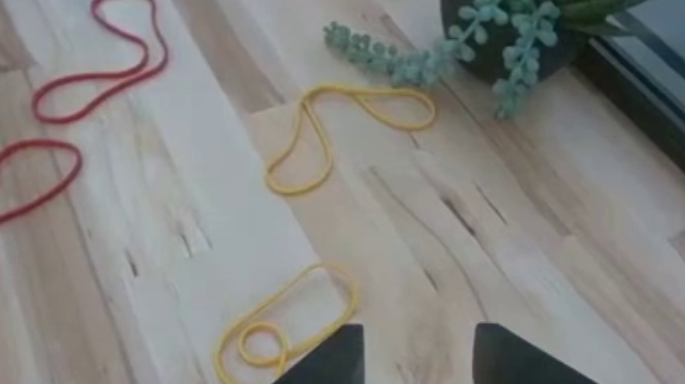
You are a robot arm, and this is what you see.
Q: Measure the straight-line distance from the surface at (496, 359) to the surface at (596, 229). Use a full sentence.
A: Measured in 3D, the distance from the surface at (496, 359) to the surface at (596, 229) is 25.1 cm.
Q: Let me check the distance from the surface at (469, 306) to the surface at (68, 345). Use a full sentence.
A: From the surface at (469, 306) to the surface at (68, 345) it is 18.1 cm.
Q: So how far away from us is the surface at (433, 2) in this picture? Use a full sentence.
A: Relative to the camera, the surface at (433, 2) sits at a depth of 43.0 cm.
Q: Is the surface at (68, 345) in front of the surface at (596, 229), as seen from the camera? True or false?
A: True
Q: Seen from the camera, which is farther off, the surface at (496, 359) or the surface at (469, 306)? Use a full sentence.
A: Of the surface at (496, 359) and the surface at (469, 306), the more distant from the viewpoint is the surface at (469, 306).
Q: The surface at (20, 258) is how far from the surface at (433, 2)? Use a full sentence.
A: The surface at (20, 258) lies at a distance from the surface at (433, 2) of about 31.4 cm.
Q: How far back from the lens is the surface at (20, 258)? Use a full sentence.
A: The camera is separated from the surface at (20, 258) by 27.4 cm.
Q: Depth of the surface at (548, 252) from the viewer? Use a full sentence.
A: The surface at (548, 252) is at a depth of 30.0 cm.
